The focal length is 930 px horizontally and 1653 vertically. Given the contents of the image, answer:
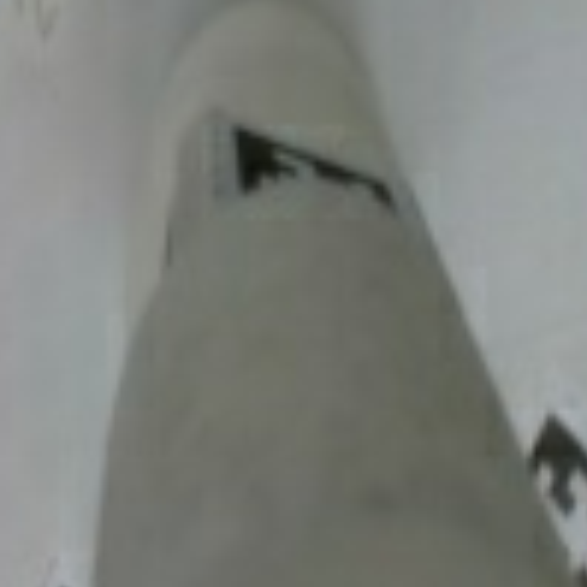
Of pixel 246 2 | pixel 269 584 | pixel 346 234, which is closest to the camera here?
pixel 269 584

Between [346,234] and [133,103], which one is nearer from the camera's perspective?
[346,234]

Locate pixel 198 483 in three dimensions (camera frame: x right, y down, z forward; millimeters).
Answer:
(-6, 7, 64)

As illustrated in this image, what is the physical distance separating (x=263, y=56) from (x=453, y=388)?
7.0 centimetres

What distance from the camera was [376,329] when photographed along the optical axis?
7.2cm

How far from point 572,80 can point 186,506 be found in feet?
0.34

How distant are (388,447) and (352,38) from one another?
0.09 meters

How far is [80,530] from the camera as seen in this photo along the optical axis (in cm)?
15.9

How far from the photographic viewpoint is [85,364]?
0.15 metres

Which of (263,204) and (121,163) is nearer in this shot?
(263,204)

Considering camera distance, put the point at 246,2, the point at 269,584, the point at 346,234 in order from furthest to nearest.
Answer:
the point at 246,2
the point at 346,234
the point at 269,584

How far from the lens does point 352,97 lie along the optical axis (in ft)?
0.45

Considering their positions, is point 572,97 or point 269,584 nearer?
point 269,584

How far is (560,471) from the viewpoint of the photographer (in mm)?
163

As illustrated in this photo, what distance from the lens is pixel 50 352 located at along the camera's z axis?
15.3cm

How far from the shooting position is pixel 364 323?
0.07m

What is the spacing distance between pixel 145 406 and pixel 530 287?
0.308 feet

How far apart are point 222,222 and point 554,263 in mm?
83

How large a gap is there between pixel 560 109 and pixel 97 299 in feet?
0.25

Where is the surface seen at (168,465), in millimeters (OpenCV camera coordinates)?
(-9, 7, 68)

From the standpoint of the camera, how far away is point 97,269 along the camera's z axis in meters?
0.15

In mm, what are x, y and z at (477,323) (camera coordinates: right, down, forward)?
(30, 3, 157)

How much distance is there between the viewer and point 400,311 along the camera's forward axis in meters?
0.08
